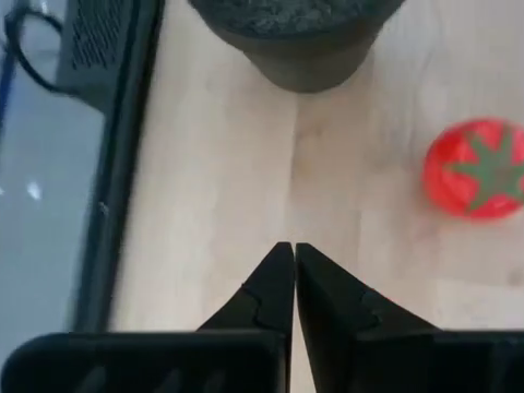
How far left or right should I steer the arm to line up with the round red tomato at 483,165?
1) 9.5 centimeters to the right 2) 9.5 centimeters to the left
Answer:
1)
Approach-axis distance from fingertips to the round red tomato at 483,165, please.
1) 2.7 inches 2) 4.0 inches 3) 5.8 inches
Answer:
1)
